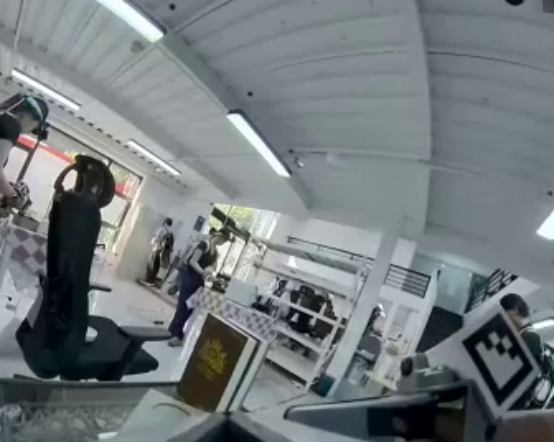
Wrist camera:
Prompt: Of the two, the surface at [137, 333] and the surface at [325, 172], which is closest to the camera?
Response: the surface at [137, 333]

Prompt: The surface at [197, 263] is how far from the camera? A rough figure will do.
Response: 9 feet

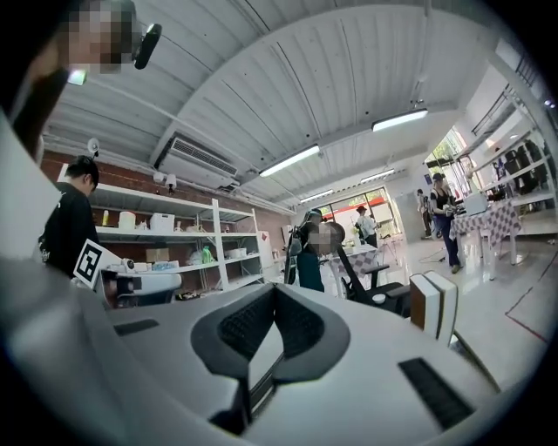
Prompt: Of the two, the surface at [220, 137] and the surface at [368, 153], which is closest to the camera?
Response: the surface at [220, 137]

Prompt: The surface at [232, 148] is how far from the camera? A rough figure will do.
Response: 7 feet

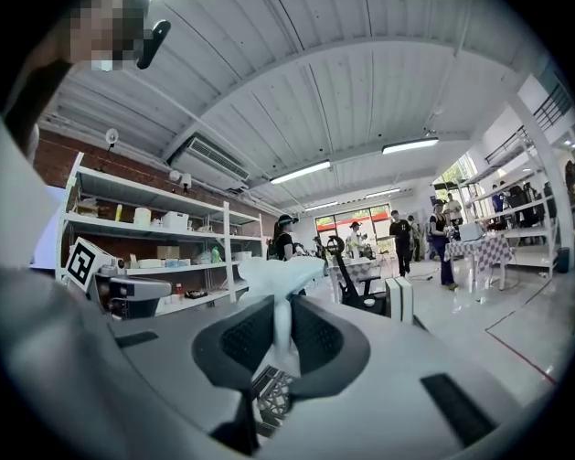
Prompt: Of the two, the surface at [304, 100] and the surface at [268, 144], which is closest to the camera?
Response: the surface at [304, 100]

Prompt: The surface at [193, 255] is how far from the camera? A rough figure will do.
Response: 7 feet

